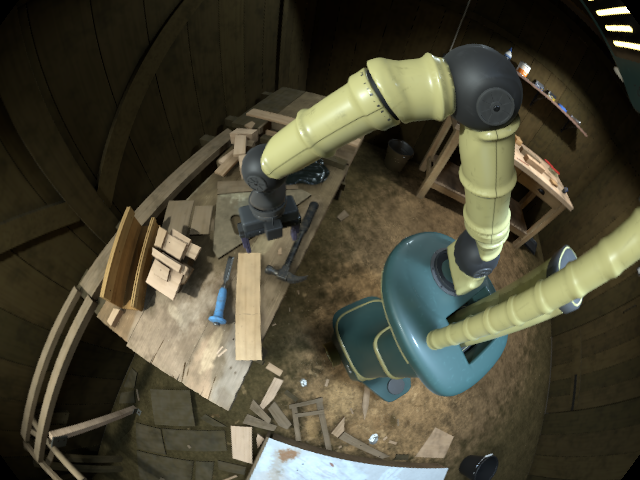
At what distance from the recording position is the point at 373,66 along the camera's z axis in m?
0.174

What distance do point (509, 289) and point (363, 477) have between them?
1.307 metres

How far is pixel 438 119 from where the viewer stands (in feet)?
0.629

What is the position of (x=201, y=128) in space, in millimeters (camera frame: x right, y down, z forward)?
(-668, -628, 1086)

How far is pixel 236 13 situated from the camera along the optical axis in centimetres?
77.0

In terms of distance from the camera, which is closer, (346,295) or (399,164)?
(346,295)

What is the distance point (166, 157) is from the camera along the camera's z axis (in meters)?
0.936

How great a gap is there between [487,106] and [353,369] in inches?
45.89

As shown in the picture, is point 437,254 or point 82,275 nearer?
point 437,254

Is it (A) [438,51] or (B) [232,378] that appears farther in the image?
(A) [438,51]

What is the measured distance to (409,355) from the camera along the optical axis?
440mm

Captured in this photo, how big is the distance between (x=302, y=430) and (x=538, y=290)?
54.60 inches

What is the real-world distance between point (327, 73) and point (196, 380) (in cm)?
256.9

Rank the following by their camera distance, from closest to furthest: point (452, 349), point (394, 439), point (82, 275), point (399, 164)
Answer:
point (452, 349) < point (82, 275) < point (394, 439) < point (399, 164)

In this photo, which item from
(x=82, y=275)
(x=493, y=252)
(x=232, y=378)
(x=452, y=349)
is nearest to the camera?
(x=493, y=252)

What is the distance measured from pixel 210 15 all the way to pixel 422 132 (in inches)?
84.96

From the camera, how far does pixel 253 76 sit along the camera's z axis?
126.9cm

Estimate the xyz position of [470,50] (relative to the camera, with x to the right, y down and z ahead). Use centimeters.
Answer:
(14.0, -17.6, 13.1)

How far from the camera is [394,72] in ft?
0.556

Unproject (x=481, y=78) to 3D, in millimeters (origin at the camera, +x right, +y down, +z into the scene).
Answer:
(142, -142, 133)

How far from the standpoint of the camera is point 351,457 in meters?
0.914

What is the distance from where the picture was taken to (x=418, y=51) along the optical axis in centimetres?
144.2

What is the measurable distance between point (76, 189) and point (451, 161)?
2978 millimetres
